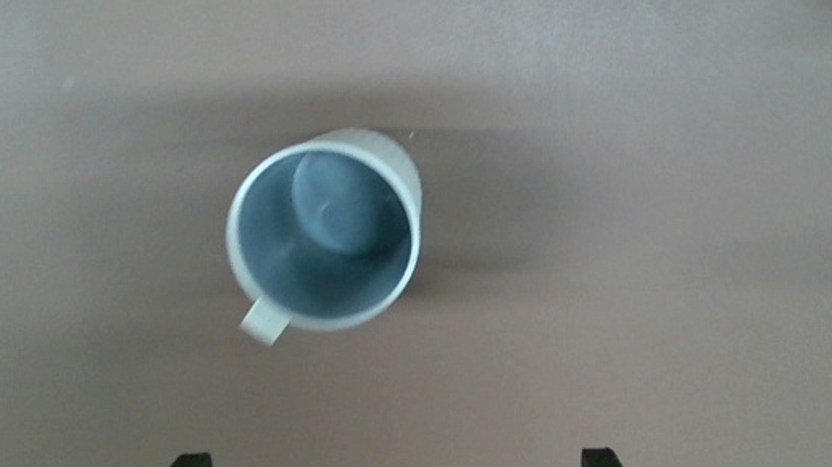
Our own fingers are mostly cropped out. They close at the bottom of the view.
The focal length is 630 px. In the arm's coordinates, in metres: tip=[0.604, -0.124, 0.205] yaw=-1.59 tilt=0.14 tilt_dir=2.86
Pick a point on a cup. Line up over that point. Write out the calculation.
Cup: pixel (324, 218)
Where the gripper would land: (432, 240)
Error right in the picture ≈ -0.062 m
Error up in the picture ≈ 0.015 m
Picture right, in the arm's axes = (cos(yaw), sin(yaw)) = (cos(-1.59), sin(-1.59)) = (-0.019, -1.000)
Picture up, in the arm's axes = (-sin(yaw), cos(yaw)) = (1.000, -0.019)
Move = error right × picture right + error up × picture up = -0.062 × (-0.019, -1.000) + 0.015 × (1.000, -0.019) = (0.016, 0.062) m
New position = tip + move = (0.604, -0.124) + (0.016, 0.062) = (0.620, -0.062) m
Distance to move = √(0.016² + 0.062²) = 0.064 m
Lined up before the move (within 0.02 m)? 0.064 ≥ 0.02, so no
